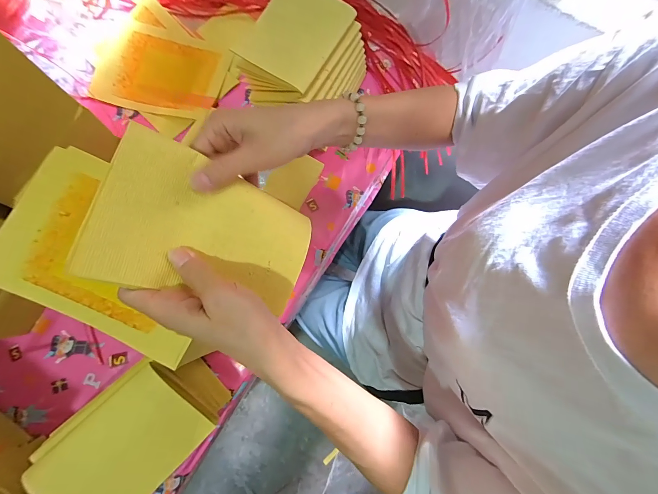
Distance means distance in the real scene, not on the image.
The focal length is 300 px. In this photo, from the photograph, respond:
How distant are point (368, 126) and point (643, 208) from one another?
21.3 centimetres

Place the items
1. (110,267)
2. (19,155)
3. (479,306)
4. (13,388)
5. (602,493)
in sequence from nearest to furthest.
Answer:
1. (602,493)
2. (110,267)
3. (479,306)
4. (19,155)
5. (13,388)

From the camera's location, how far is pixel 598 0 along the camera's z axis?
413mm

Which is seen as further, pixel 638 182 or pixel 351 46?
pixel 351 46

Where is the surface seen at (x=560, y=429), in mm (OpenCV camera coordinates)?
(138, 109, 178)

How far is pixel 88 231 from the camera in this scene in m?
0.203

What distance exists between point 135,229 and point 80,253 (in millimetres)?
36

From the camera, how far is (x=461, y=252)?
0.975 feet

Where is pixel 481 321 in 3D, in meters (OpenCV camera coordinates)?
(0.126, 0.061, 0.245)

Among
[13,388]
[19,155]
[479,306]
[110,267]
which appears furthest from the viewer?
[13,388]

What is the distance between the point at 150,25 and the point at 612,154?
2.287 ft

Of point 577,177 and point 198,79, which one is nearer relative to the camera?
point 577,177

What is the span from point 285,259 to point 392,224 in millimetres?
414

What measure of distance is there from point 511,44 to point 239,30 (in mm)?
445

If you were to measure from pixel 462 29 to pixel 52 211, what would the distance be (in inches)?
23.19

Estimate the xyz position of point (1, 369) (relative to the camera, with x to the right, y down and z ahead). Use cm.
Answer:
(-48.5, 18.1, 44.0)

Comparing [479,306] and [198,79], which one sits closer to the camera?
[479,306]

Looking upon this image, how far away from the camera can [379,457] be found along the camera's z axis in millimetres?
263

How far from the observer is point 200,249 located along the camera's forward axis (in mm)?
247

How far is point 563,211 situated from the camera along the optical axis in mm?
217

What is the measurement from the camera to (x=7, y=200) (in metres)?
0.372

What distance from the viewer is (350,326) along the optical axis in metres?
0.611

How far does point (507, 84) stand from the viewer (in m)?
0.296
